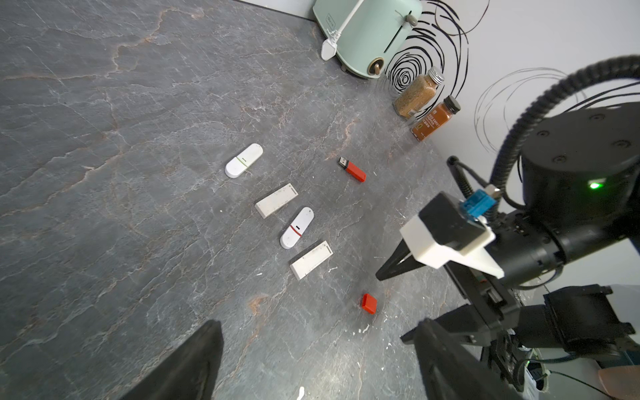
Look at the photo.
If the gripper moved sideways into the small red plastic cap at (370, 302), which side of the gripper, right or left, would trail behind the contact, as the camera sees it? Left
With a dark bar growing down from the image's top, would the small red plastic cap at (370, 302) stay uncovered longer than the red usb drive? Yes
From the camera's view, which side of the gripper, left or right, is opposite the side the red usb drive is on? Left
